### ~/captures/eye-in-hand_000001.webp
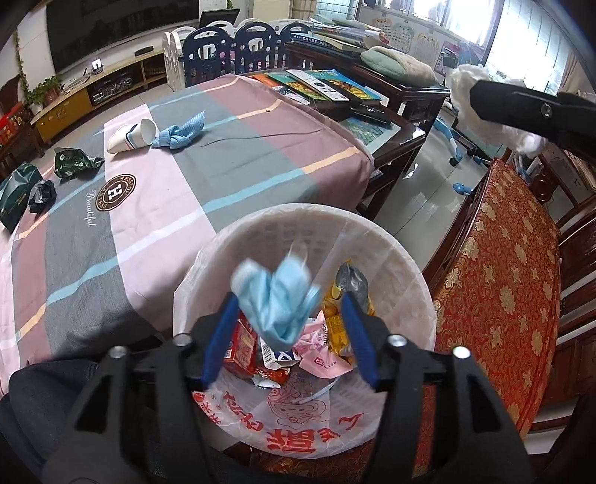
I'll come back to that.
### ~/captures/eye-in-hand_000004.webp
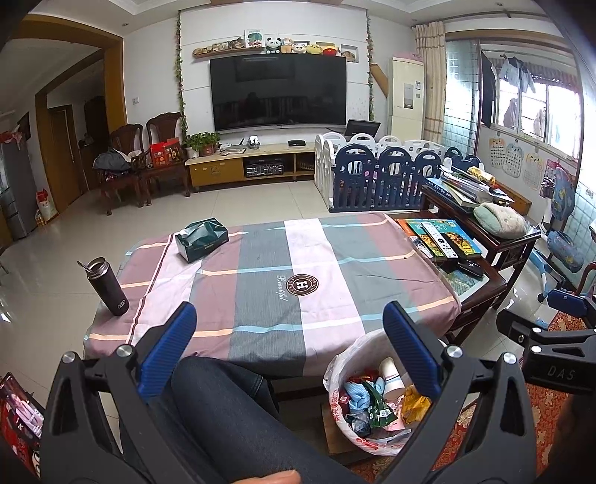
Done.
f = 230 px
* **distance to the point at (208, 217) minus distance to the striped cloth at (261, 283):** 141.6 centimeters
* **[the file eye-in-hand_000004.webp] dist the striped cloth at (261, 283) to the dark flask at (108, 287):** 40.6 centimeters
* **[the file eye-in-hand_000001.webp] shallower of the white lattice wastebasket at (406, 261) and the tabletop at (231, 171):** the white lattice wastebasket
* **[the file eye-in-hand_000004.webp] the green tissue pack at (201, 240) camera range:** 67.4 centimeters
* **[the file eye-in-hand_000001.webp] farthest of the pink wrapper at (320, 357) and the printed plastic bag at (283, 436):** the pink wrapper
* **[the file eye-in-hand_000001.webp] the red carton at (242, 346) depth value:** 28.4 centimeters
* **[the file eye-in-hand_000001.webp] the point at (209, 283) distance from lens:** 23.6 centimeters
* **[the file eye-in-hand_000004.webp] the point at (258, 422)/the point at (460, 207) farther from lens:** the point at (460, 207)
